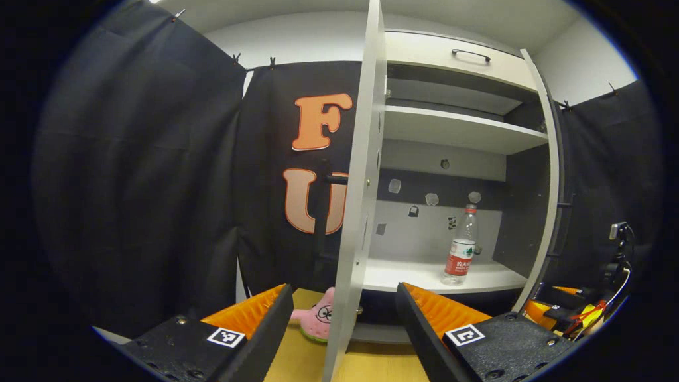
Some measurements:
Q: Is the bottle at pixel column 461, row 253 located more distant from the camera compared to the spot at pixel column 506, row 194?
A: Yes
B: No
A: B: No
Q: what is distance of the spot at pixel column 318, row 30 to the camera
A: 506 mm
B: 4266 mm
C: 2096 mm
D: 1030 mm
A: D: 1030 mm
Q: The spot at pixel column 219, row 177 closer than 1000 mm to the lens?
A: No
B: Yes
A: B: Yes
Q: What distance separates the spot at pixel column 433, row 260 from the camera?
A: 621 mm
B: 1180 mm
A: A: 621 mm
